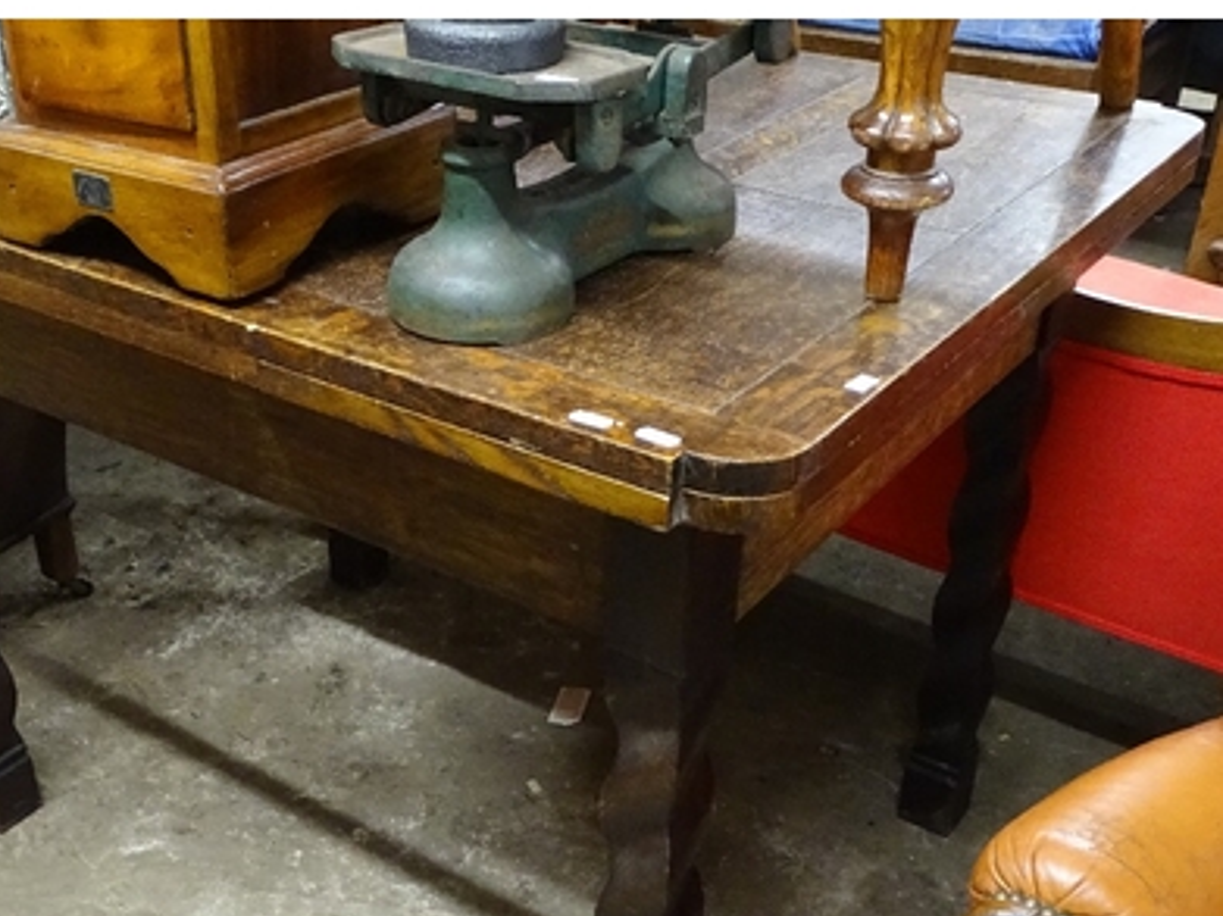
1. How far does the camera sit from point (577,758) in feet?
I'd say 10.2 feet.
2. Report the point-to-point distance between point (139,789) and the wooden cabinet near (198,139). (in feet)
approx 4.1 feet
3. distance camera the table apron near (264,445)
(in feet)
The depth is 7.3 feet.
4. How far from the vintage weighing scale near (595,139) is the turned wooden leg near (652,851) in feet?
approx 2.1 feet
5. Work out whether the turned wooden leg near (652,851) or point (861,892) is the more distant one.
That would be point (861,892).
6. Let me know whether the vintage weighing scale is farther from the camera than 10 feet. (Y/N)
N
